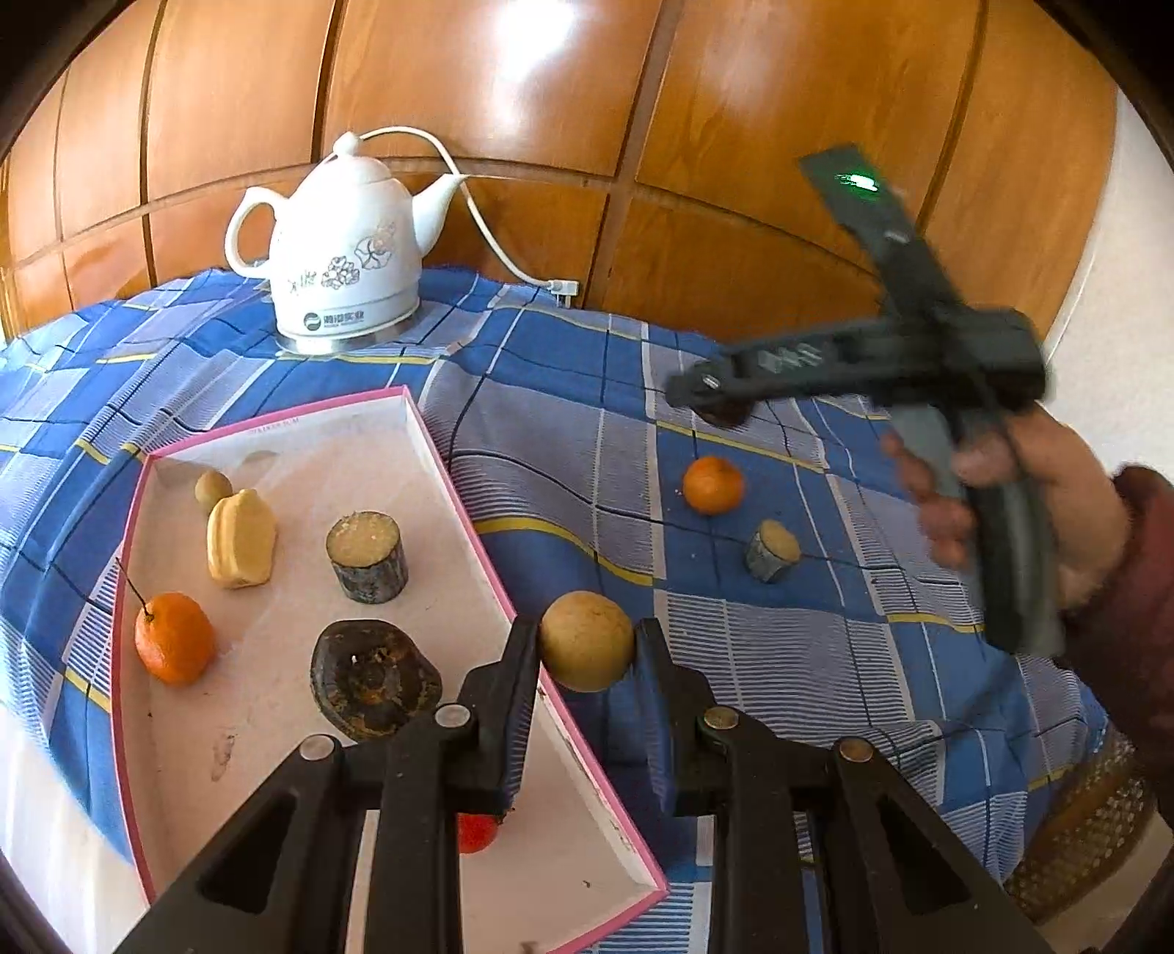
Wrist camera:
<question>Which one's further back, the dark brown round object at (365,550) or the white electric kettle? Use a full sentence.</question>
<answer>From the camera's viewpoint, the farther of the dark brown round object at (365,550) and the white electric kettle is the white electric kettle.</answer>
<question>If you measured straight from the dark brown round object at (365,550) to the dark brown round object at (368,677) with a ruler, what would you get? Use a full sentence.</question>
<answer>The straight-line distance between the dark brown round object at (365,550) and the dark brown round object at (368,677) is 61 mm.</answer>
